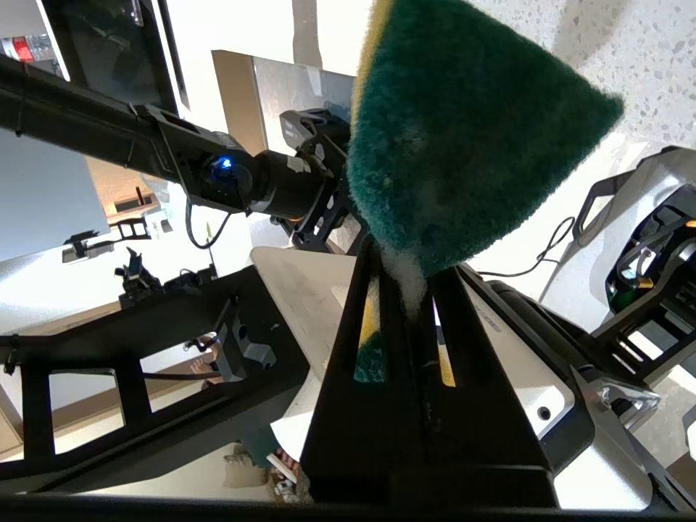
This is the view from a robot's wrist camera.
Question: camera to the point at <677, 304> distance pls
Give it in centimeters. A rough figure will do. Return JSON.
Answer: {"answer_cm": 84}

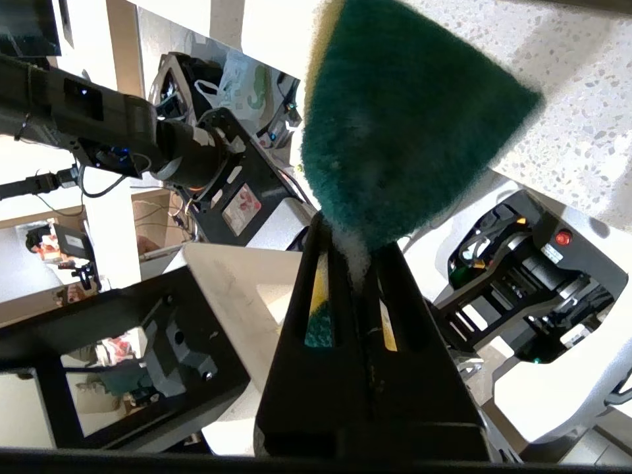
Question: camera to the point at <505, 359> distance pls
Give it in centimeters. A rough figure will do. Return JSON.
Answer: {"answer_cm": 107}

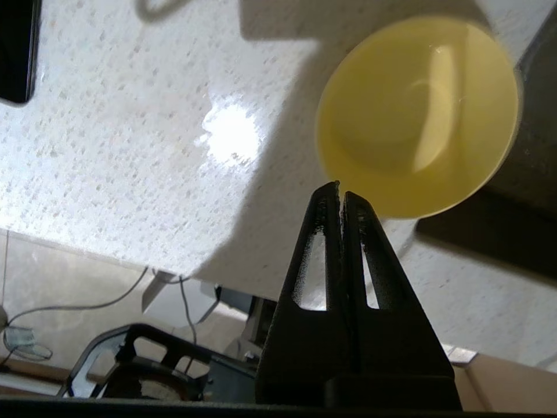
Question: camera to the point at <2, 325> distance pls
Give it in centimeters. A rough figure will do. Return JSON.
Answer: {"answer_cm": 132}

